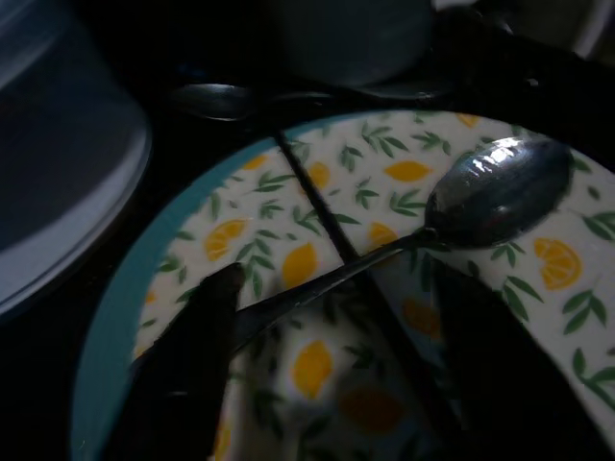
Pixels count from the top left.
Operator: How far off is the spot at (534, 150) from the spoon located at (499, 192)? I need it in inches.
Robot: 1.0
Operator: How far off is the spot at (552, 326) from the spot at (264, 439)? I need it in inches.
Robot: 4.3
Operator: How far off is the spot at (307, 262) from the spot at (596, 380)? I need it in inches.
Robot: 4.4
